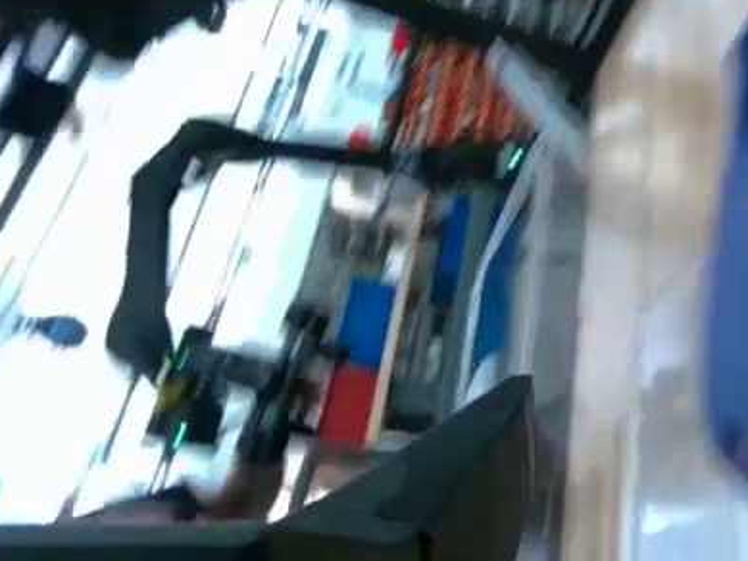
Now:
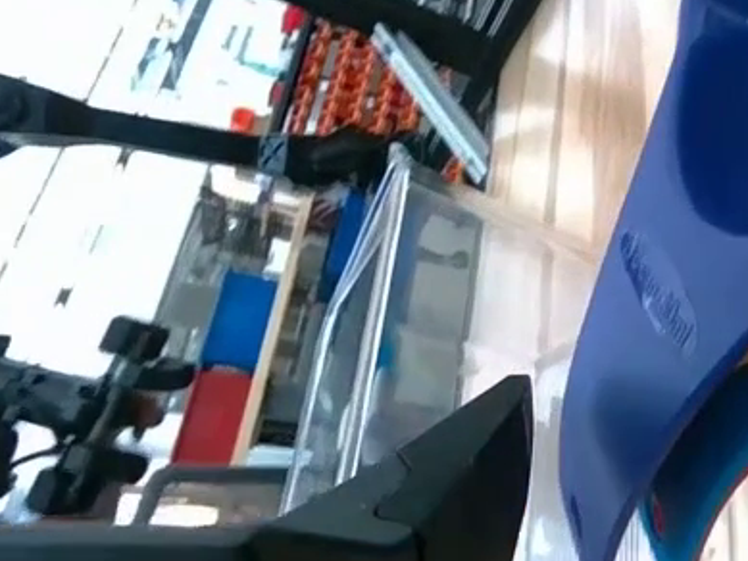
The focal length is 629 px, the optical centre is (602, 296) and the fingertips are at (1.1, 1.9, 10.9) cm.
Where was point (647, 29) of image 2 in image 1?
[721, 23]
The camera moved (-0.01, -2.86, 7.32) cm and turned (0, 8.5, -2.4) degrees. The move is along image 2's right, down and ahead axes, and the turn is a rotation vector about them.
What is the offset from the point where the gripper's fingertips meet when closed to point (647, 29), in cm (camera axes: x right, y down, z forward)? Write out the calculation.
In image 1: (721, 23)
Lens distortion: small, but the shift is too small to rely on once the turn is undone
Depth ≈ 30.6 cm
Right of the camera = (x − centre x) × depth ÷ focal length = (647 − 602) × 30.6 ÷ 629 = 2.2 cm
Down from the camera = (y − centre y) × depth ÷ focal length = (29 − 296) × 30.6 ÷ 629 = -13.0 cm
Offset = (right, down, depth) − fingertips = (2.2, -13.0, 30.6) − (1.1, 1.9, 10.9) = (1.1, -14.9, 19.7) cm
Between the fingers? no
